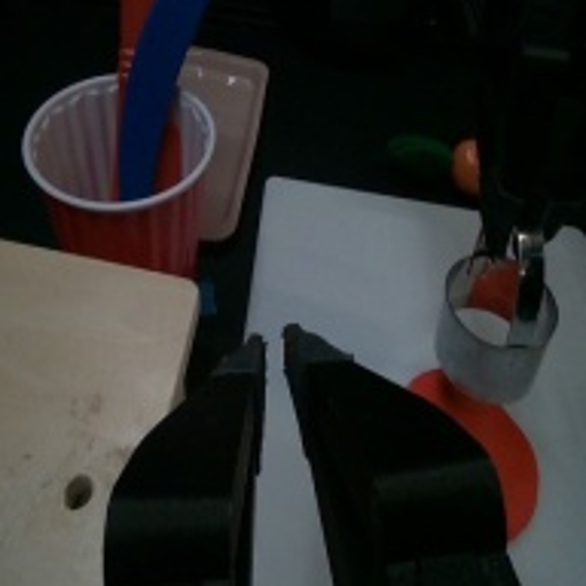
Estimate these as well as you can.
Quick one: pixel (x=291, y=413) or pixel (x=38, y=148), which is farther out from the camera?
Pixel (x=291, y=413).
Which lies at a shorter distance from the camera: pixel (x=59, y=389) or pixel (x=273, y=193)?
Pixel (x=59, y=389).
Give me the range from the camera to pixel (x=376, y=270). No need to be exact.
15 in.
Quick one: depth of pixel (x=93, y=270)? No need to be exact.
7 in.
